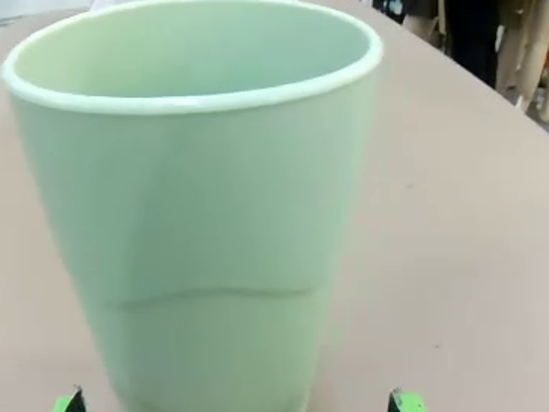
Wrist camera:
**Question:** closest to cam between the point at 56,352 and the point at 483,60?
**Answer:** The point at 56,352

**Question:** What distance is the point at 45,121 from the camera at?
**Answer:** Approx. 9.4 centimetres

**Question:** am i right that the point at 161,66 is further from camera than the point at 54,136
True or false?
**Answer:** True

